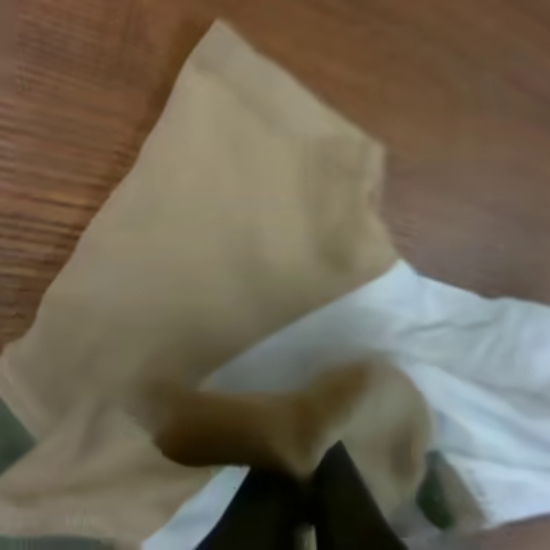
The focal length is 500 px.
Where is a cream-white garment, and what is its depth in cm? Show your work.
Pixel: (466, 338)
Opposite edges: (481, 506), (524, 301)
Span in pixels = sqrt((524 - 481)^2 + (506 - 301)^2) = 209 px
Real span ≈ 9.3 cm
Depth = focal length * real span / span in pixels = 500 * 9.3 / 209 = 22.2 cm
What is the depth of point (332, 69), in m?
0.18
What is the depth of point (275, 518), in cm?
6.2
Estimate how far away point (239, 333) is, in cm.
16.1
